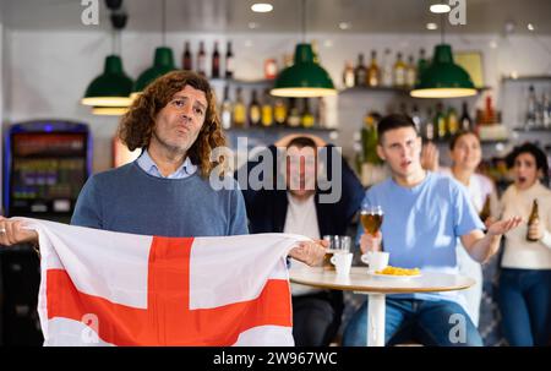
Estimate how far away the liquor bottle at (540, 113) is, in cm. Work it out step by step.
Opposite edges: (542, 94), (539, 127)
Physical span ≈ 30.7 cm
Span in the image = √((542 − 539)² + (127 − 94)²) = 33 px
Focal length ≈ 800 px
Distance from the camera = focal length × physical span / span in the image = 800 × 30.7 / 33 = 744.2 cm
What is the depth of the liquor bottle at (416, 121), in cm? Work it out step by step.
Opposite edges: (414, 104), (419, 134)
Physical span ≈ 27.9 cm
Span in the image = √((419 − 414)² + (134 − 104)²) = 30 px
Distance from the camera = focal length × physical span / span in the image = 800 × 27.9 / 30 = 744.0 cm
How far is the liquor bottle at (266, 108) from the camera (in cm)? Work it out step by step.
Opposite edges: (267, 90), (267, 126)
Physical span ≈ 32.9 cm
Span in the image = 126 − 90 = 36 px
Distance from the camera = focal length × physical span / span in the image = 800 × 32.9 / 36 = 731.1 cm
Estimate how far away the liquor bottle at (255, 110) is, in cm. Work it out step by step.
Opposite edges: (254, 90), (254, 126)
Physical span ≈ 32.3 cm
Span in the image = 126 − 90 = 36 px
Distance from the camera = focal length × physical span / span in the image = 800 × 32.3 / 36 = 717.8 cm
